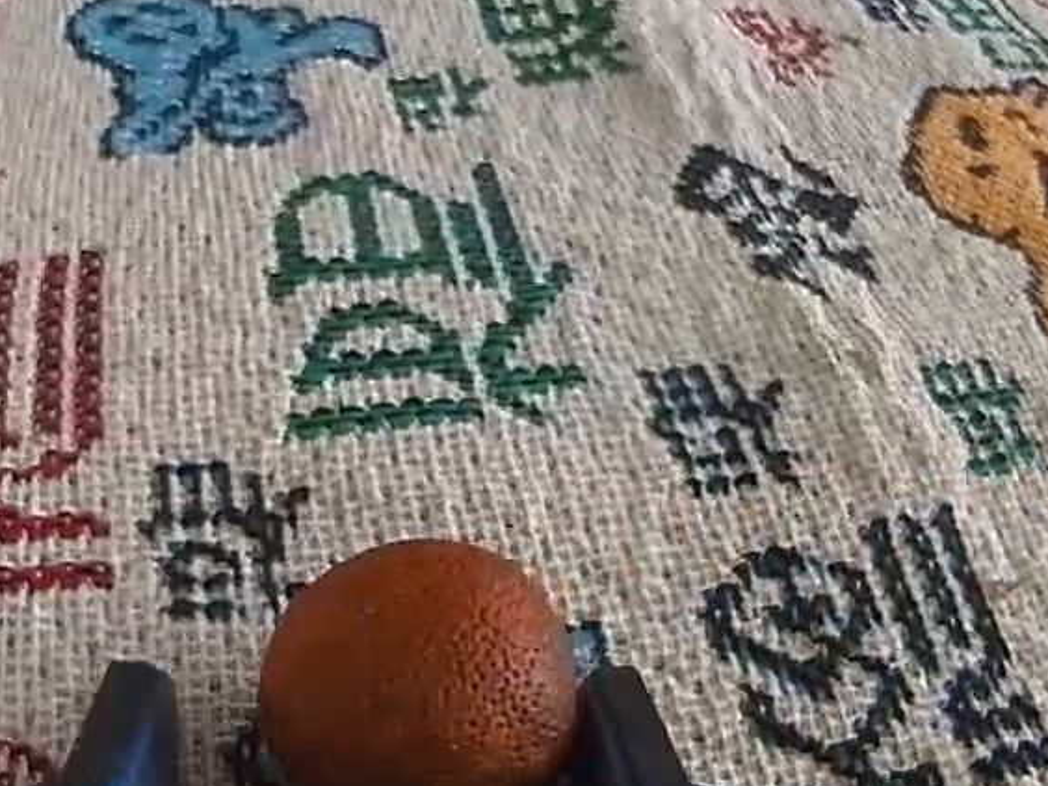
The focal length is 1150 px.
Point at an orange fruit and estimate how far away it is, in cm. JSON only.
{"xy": [415, 690], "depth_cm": 10.4}
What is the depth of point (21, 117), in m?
0.20
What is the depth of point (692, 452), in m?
0.15
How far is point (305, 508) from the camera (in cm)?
14.6
